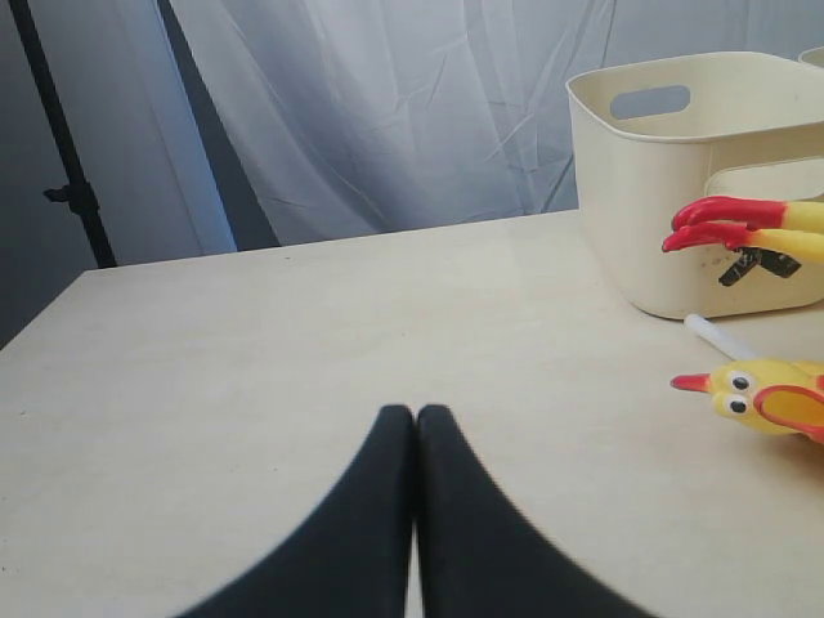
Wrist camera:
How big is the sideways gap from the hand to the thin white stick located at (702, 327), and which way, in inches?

8.1 inches right.

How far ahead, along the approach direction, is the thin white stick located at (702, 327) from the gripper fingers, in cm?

Around 31.3 centimetres.

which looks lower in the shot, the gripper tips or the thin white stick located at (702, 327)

The gripper tips.

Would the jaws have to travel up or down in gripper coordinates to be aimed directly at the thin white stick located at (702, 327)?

Down.

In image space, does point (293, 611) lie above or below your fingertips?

Below.

